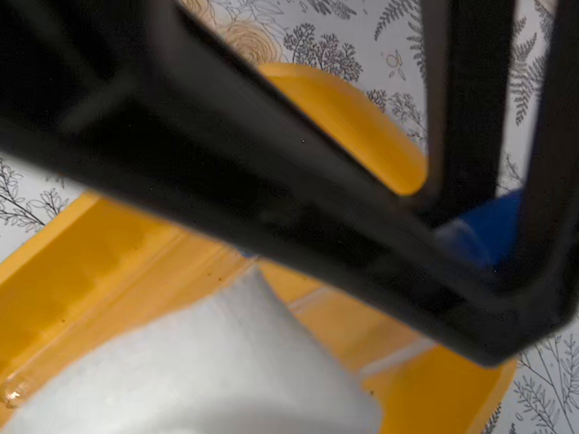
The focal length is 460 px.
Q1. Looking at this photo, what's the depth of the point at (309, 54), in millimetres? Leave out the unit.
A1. 283

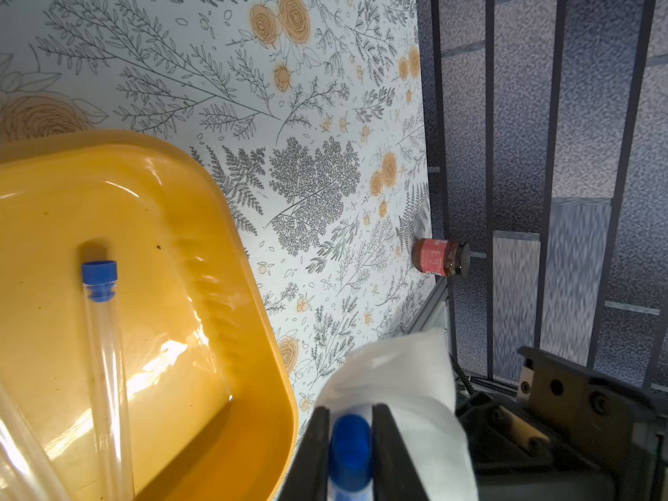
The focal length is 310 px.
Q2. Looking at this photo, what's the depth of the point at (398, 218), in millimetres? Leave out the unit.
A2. 480

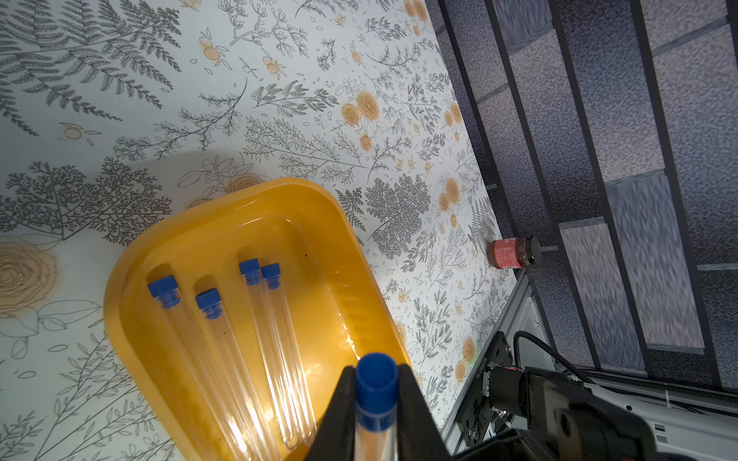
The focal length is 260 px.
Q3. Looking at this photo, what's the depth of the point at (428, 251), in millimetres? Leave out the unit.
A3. 413

